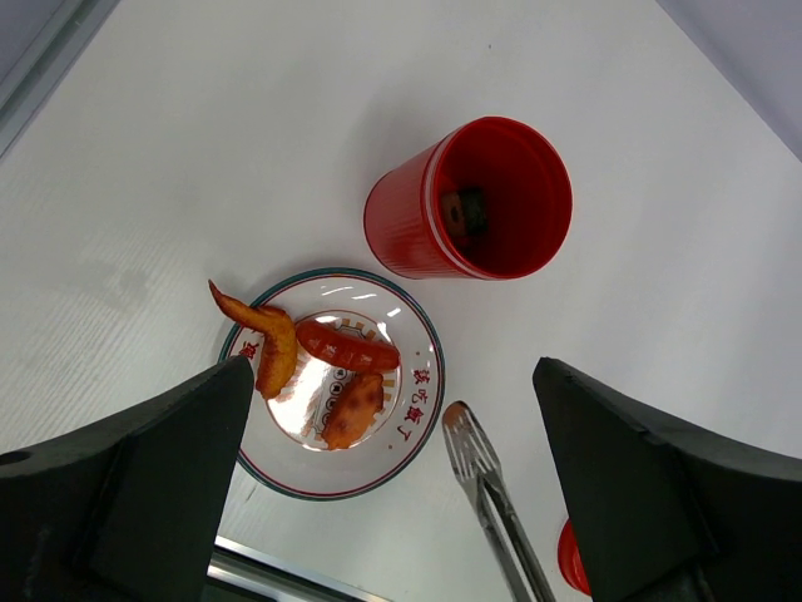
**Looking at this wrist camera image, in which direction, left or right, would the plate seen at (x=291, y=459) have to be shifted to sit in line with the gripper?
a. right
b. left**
a.

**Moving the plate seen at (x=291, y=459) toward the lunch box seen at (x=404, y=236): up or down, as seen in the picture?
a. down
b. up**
b.

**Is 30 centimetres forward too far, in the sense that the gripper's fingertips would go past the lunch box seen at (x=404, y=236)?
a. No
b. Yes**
b.

